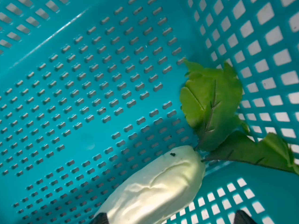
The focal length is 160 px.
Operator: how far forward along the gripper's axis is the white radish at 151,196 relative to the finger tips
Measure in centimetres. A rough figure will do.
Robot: 3 centimetres
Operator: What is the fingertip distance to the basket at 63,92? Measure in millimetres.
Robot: 153 millimetres
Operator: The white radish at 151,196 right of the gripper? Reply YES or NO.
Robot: NO
